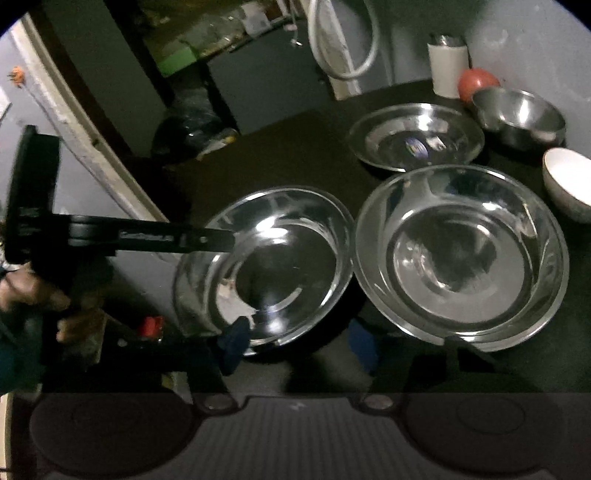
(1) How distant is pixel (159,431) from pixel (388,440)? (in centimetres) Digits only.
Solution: 4
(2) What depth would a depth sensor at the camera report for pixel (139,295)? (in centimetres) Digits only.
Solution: 104
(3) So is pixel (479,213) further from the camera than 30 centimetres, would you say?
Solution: nope
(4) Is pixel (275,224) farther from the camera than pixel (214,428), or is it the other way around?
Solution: pixel (275,224)
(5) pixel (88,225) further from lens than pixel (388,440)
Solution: yep
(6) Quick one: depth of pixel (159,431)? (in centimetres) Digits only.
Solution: 4
